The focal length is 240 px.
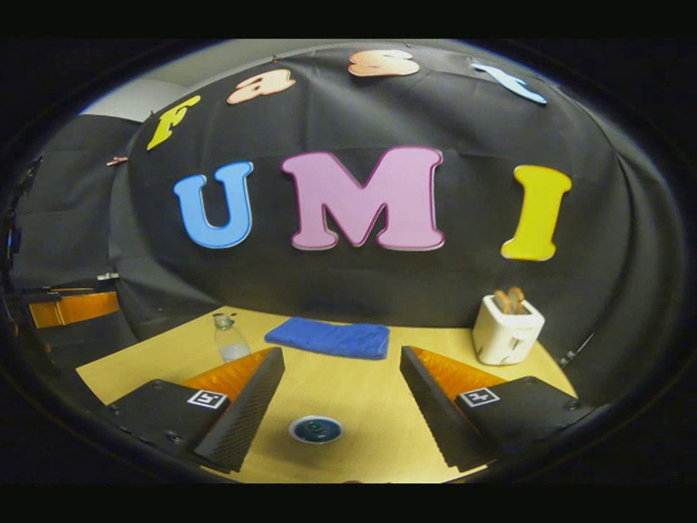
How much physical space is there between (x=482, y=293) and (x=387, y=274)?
27.2cm

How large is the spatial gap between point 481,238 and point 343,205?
35.1 centimetres

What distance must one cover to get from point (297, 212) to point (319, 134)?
0.239m

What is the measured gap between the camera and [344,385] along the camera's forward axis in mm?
440

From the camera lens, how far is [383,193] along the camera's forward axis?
0.516 metres

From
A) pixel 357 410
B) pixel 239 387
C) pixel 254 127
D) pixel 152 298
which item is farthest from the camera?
pixel 152 298

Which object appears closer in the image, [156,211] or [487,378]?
[487,378]

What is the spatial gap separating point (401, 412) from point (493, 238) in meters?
0.482

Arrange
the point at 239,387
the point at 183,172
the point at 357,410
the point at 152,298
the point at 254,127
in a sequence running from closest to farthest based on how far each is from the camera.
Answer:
the point at 239,387 < the point at 357,410 < the point at 254,127 < the point at 183,172 < the point at 152,298

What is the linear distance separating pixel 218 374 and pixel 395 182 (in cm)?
52.1

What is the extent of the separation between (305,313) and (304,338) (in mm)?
104

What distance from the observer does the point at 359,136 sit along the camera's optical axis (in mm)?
487

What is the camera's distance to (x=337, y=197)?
54.2 centimetres

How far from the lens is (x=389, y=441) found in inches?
10.64

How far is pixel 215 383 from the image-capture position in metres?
0.084

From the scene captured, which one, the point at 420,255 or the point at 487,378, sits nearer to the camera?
the point at 487,378

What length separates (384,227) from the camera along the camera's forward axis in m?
0.545

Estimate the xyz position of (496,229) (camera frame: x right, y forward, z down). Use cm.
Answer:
(36.0, 47.7, -8.9)

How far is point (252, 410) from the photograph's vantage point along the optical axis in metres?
0.074

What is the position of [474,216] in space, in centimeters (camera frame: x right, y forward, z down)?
(29.7, 48.3, -12.1)

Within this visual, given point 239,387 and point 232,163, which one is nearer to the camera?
point 239,387

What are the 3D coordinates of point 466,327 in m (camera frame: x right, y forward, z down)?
(0.357, 0.611, 0.223)

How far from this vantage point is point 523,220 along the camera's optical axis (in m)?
0.445
